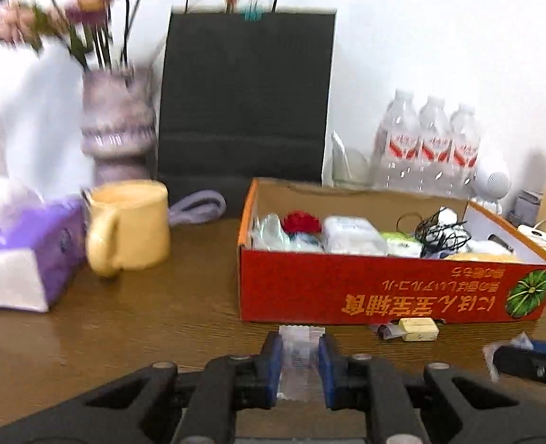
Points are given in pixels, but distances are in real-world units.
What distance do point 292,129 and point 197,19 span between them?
0.747 ft

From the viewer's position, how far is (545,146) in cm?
59.5

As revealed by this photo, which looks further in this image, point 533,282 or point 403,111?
point 403,111

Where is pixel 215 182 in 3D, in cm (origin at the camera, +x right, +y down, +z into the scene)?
(-8.8, -6.1, 53.6)

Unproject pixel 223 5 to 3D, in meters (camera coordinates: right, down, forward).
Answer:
(-0.084, -0.346, 0.488)

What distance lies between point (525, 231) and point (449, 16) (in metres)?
0.416

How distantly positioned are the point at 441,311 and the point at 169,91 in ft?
1.518

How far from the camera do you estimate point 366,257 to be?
26.8 cm

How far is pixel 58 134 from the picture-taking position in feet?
2.055

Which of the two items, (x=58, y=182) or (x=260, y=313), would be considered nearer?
(x=260, y=313)

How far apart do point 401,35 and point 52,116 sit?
2.276 ft

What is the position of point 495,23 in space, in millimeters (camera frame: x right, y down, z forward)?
(422, -406, 516)

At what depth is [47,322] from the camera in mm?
271

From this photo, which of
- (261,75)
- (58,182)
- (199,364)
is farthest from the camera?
(58,182)

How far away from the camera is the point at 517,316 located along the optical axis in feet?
0.977

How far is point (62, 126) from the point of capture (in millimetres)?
620

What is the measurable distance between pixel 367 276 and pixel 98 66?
1.643 feet

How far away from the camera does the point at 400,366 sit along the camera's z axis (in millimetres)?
247

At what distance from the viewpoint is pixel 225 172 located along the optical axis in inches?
20.93

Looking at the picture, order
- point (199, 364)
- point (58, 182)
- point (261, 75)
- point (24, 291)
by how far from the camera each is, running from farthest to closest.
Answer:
point (58, 182) → point (261, 75) → point (24, 291) → point (199, 364)

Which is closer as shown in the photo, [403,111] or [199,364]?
[199,364]

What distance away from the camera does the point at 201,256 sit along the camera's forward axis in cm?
41.4

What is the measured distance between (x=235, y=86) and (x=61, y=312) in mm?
377
